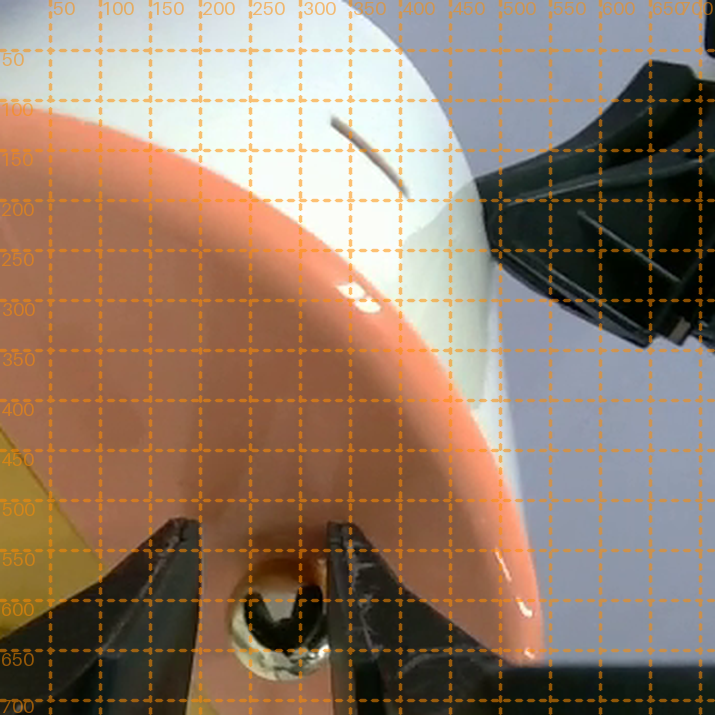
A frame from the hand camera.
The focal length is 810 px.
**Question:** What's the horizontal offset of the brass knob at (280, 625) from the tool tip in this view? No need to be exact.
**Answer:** Right by 4 millimetres

